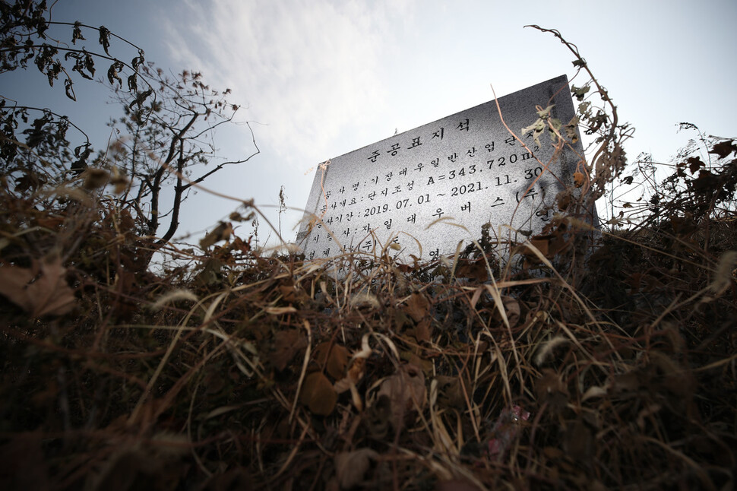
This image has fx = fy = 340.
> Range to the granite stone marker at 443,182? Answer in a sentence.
The range from the camera to the granite stone marker at 443,182 is 110.9 cm.
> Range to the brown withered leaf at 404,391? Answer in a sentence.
The range from the camera to the brown withered leaf at 404,391 is 39.1 cm.
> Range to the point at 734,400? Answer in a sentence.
The range from the camera to the point at 734,400 is 40.2 cm.
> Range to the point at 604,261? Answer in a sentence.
The range from the camera to the point at 604,261 is 55.9 cm.
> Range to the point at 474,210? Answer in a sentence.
The range from the camera to the point at 474,210 is 99.3 cm.
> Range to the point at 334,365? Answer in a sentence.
The range from the camera to the point at 334,365 is 40.8 cm.
